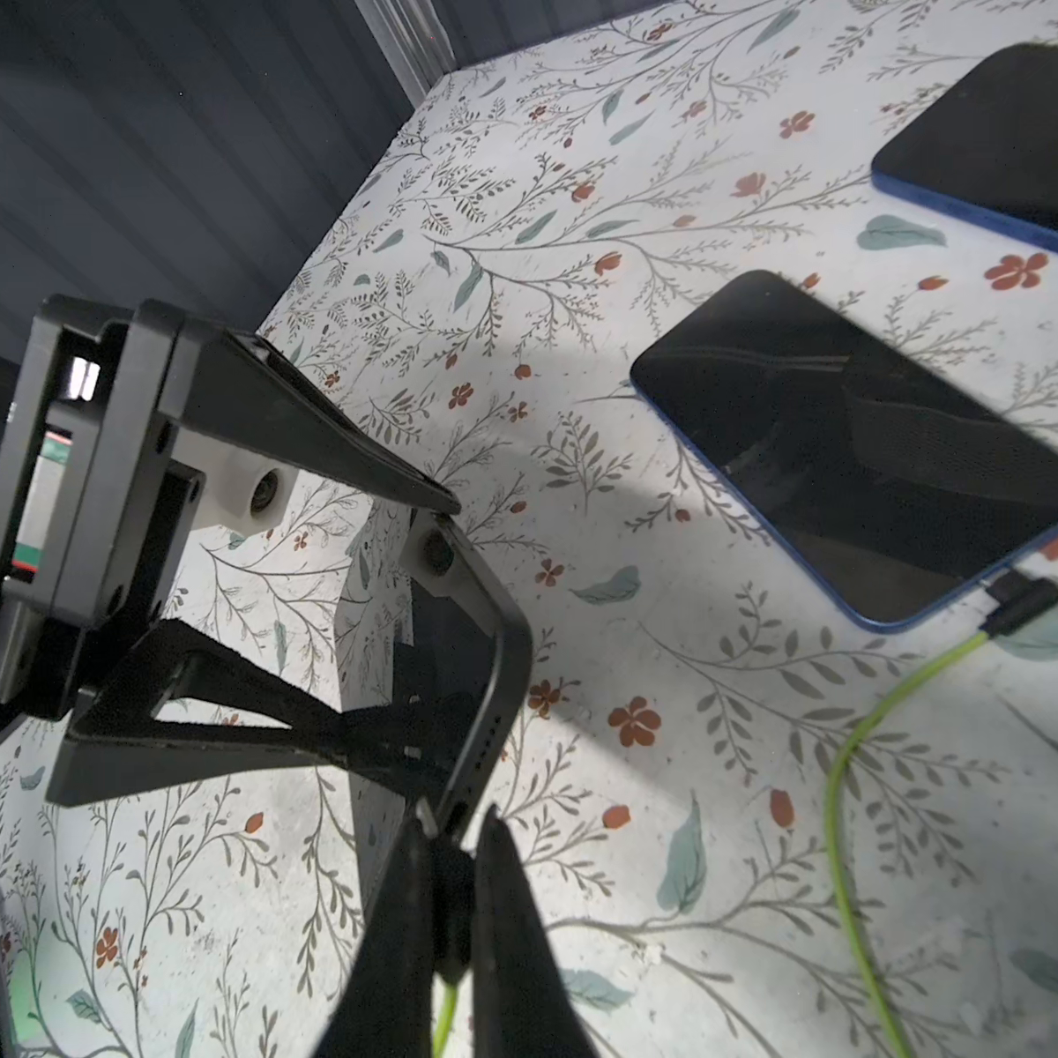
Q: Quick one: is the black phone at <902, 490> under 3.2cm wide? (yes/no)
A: no
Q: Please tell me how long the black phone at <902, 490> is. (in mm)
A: 148mm
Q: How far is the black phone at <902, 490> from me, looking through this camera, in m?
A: 0.191m
